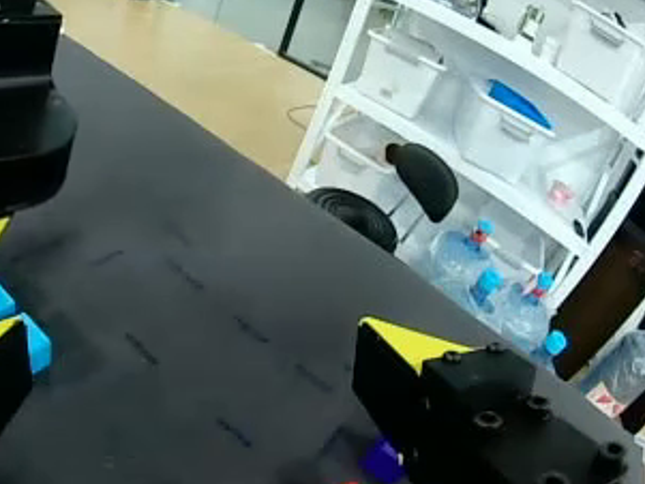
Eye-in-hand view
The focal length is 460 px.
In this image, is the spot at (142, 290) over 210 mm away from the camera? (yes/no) yes
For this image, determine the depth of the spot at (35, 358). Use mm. 233 mm
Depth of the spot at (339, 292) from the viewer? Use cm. 45 cm
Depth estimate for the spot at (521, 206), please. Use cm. 144 cm
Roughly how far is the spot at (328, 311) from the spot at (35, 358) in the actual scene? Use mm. 257 mm
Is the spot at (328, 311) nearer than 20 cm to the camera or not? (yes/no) no
